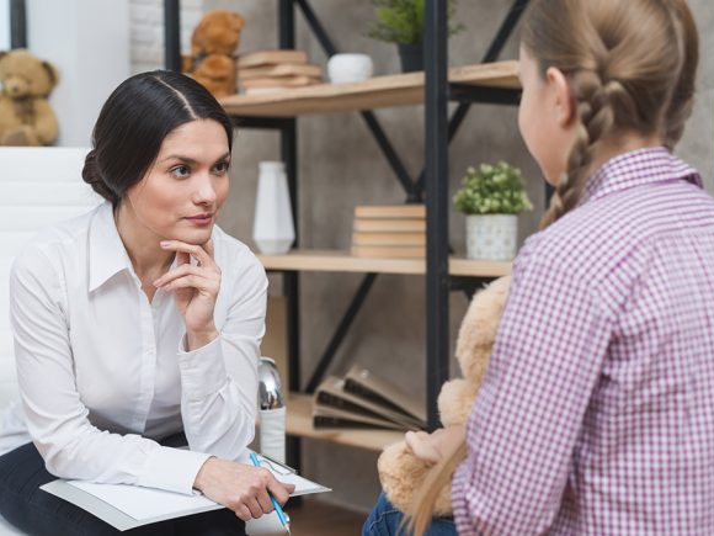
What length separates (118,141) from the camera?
1.51 metres

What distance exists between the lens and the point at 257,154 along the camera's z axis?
3307 millimetres

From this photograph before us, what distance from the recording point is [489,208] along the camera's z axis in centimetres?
225

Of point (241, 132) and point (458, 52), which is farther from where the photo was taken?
point (241, 132)

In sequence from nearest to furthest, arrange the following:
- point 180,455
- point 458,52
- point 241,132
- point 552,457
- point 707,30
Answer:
point 552,457, point 180,455, point 707,30, point 458,52, point 241,132

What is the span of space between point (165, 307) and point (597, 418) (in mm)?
922

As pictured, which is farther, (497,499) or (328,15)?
(328,15)

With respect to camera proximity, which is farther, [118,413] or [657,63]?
[118,413]

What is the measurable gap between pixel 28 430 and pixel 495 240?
108cm

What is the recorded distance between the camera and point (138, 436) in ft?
4.89

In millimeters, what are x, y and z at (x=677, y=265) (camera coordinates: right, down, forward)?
(262, -2, 848)

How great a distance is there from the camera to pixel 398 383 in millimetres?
2873

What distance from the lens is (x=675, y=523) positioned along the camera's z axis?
0.86 metres

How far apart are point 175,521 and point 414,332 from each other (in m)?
1.43

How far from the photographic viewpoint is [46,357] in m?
1.51

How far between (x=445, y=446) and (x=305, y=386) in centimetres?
215

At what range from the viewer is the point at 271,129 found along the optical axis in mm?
3149

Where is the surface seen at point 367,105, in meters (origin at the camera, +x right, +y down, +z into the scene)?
(0.03, -0.42, 2.67)

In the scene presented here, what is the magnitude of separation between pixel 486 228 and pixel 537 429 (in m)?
1.44

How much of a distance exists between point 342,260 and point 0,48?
145cm

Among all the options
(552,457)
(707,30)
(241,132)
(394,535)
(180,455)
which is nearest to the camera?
(552,457)

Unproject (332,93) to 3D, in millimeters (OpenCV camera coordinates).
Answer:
(-57, -416, 2473)

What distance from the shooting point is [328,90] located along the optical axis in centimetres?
249
